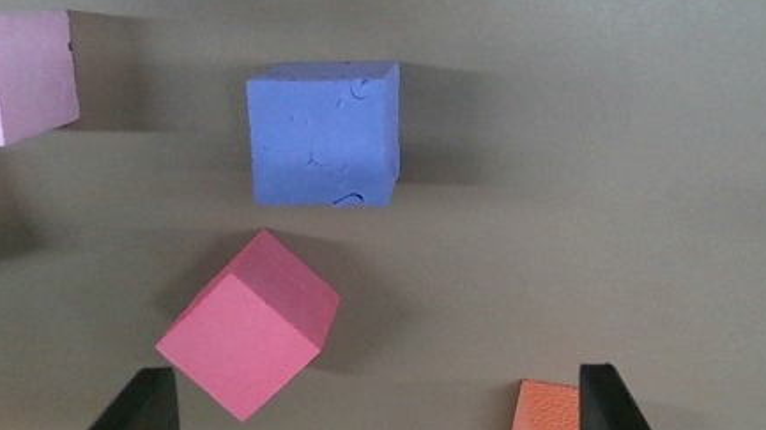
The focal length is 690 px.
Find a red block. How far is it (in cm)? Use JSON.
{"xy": [248, 322], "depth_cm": 33.0}
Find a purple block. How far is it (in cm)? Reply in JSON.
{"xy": [324, 135], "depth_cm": 30.8}
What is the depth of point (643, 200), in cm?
36.8
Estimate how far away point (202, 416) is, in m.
0.412
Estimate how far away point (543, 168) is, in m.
0.366
